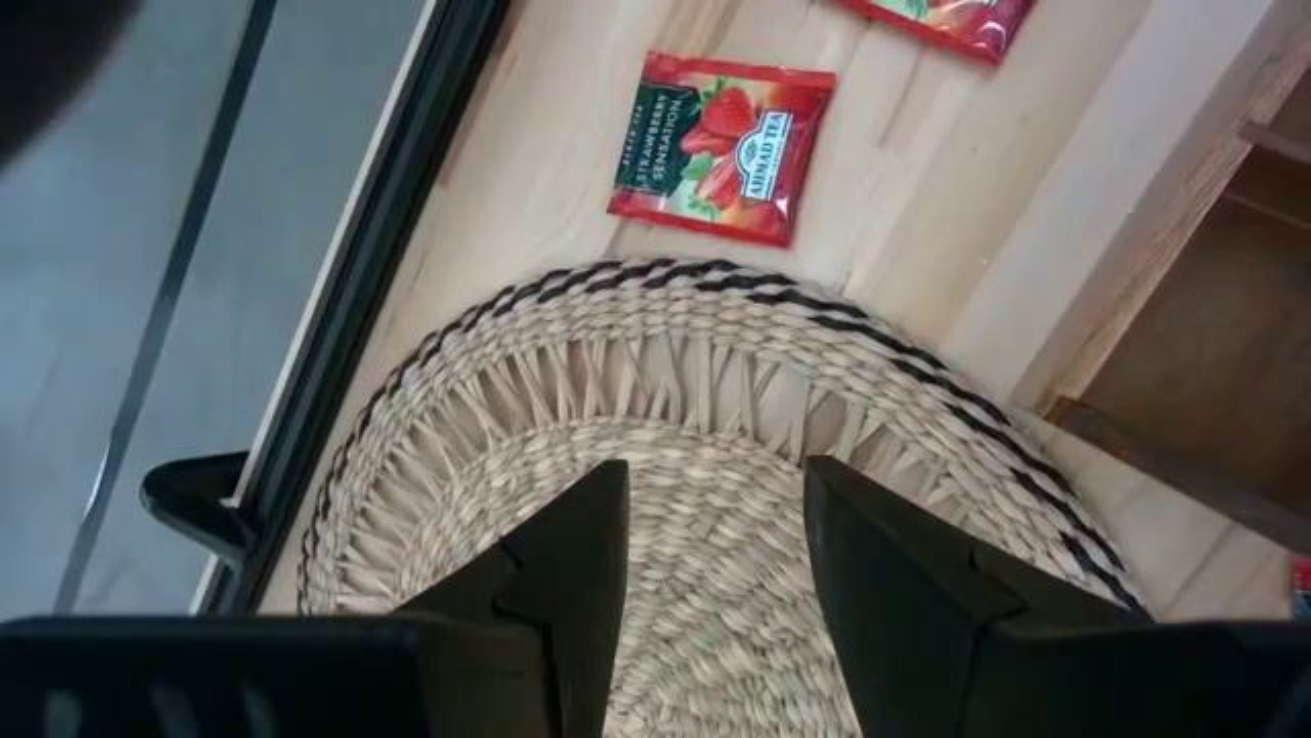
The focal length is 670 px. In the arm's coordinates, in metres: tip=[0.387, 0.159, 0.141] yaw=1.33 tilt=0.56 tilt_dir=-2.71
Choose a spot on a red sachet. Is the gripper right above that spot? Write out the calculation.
Red sachet: pixel (726, 115)
Going straight down, the gripper lands at: (830, 455)
Gap right in the picture ≈ -0.033 m
Gap up in the picture ≈ 0.126 m
Picture right, in the arm's axes = (cos(yaw), sin(yaw)) = (cos(1.33), sin(1.33)) = (0.238, 0.971)
Picture up, in the arm's axes = (-sin(yaw), cos(yaw)) = (-0.971, 0.238)
Move = gap right · picture right + gap up · picture up = -0.033 · (0.238, 0.971) + 0.126 · (-0.971, 0.238) = (-0.130, -0.002) m
Target = tip + move = (0.387, 0.159) + (-0.130, -0.002) = (0.257, 0.157) m
Distance to move = √((-0.130)² + (-0.002)²) = 0.130 m
Lined up (within 0.02 m)? 0.130 ≥ 0.02, so no
